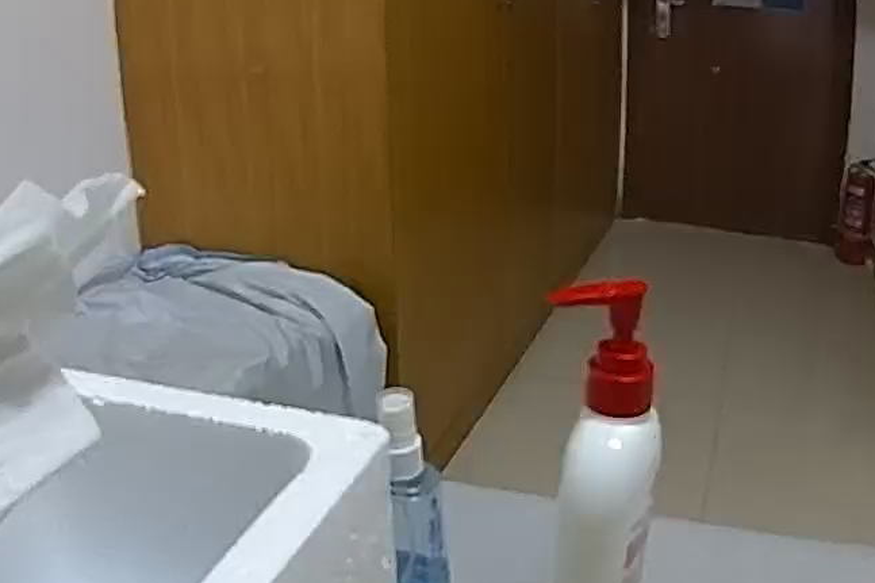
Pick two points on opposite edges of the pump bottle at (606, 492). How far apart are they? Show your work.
Physical size ≈ 4.0 cm
Edges: (557, 491), (653, 494)
Size in the image = √((653 − 557)² + (494 − 491)²) = 96 px
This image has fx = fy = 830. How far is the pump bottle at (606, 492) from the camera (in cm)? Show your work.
Distance = focal length × physical size / size in the image = 830 × 4.0 / 96 = 34.6 cm
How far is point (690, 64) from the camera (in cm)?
330.6
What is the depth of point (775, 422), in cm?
206.5
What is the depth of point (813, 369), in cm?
232.4
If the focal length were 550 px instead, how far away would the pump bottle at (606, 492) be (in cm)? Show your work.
Distance = focal length × physical size / size in the image = 550 × 4.0 / 96 = 22.9 cm
